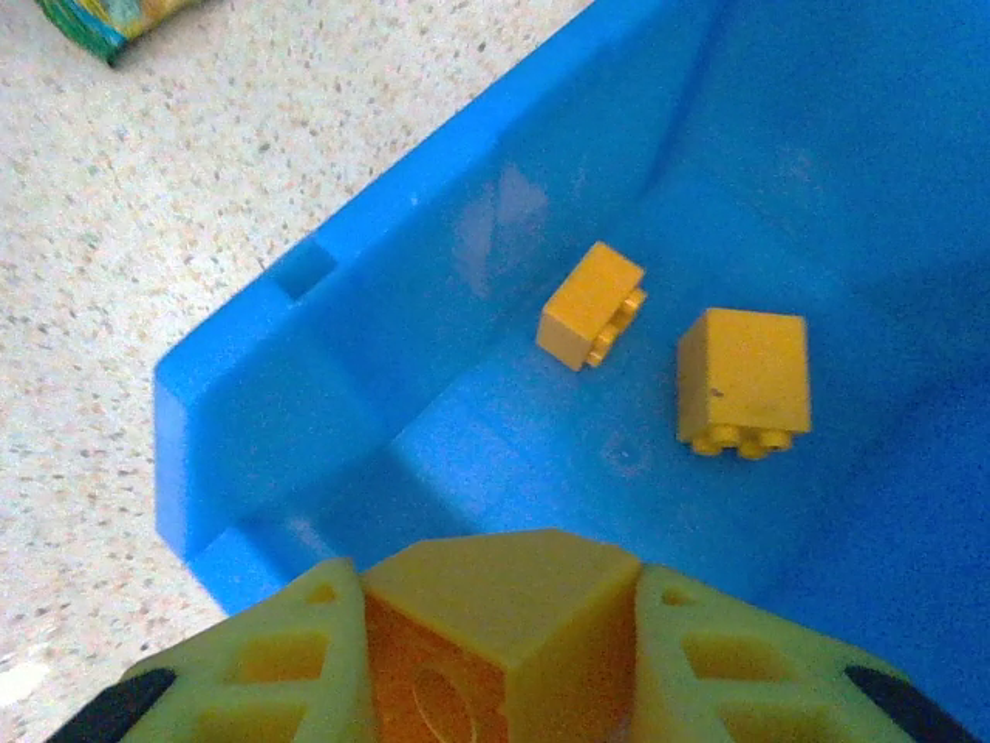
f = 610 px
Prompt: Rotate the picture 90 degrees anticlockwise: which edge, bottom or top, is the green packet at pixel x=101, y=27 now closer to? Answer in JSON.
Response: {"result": "bottom"}

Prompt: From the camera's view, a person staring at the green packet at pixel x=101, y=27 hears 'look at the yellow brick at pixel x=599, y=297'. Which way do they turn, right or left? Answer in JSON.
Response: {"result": "right"}

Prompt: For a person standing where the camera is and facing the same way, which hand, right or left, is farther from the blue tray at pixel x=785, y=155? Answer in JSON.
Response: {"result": "left"}

